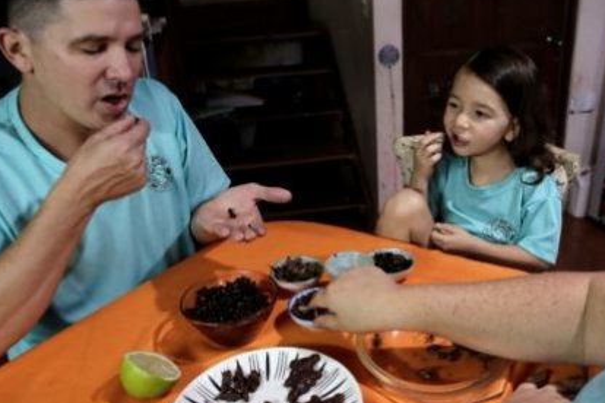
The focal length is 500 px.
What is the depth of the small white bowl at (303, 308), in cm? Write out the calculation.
Edge pixels: (308, 287), (308, 328)
Real size ≈ 8.5 cm
Size in the image = 328 - 287 = 41 px
Distance from the camera = focal length · real size / size in the image = 500 · 8.5 / 41 = 103.7 cm
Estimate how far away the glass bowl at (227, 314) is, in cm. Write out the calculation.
Edge pixels: (178, 305), (274, 305)
Real size ≈ 19.5 cm
Size in the image = 274 - 178 = 96 px
Distance from the camera = focal length · real size / size in the image = 500 · 19.5 / 96 = 101.6 cm
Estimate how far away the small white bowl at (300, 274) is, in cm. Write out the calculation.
Edge pixels: (269, 273), (324, 273)
Real size ≈ 12.6 cm
Size in the image = 324 - 269 = 55 px
Distance from the camera = focal length · real size / size in the image = 500 · 12.6 / 55 = 114.5 cm
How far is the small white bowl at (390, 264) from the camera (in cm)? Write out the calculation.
Edge pixels: (374, 250), (409, 273)
Real size ≈ 10.0 cm
Size in the image = √((409 - 374)² + (273 - 250)²) = 42 px
Distance from the camera = focal length · real size / size in the image = 500 · 10.0 / 42 = 119.0 cm
